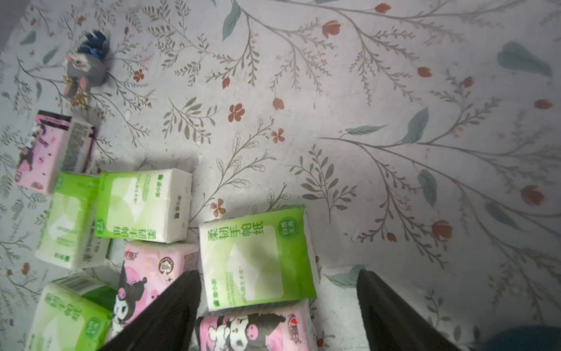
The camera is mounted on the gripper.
Q: Pulling a string tight with the green-and-white tissue pack at 69,246 as the anchor and the green pack at 258,256 as the far end, which way does it stretch in the image, left or right? Answer in JSON.
A: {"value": "right"}
Q: If sunlight bounced off a mirror at the pink pack at 155,262 and landed on the green pack at 258,256, which way in the frame would the reflected light travel, right or left? Answer in JSON.
A: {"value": "right"}
Q: If a line-scan sensor read this frame column by column starting from the left edge, which would it capture first, the green-and-white tissue pack at 69,246 or the pink pack at 155,262? Answer in JSON.
A: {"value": "the green-and-white tissue pack"}
